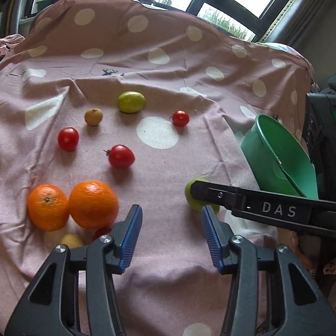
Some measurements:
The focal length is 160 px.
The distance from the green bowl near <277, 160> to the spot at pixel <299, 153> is 19.8 cm.
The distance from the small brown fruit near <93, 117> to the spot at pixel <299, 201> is 23.0 cm.
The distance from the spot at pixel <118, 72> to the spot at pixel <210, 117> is 23.4 cm.
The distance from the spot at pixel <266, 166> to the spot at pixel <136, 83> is 24.5 cm.
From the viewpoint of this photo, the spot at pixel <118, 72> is 30.8 cm away.
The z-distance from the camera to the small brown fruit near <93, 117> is 19.1 cm.
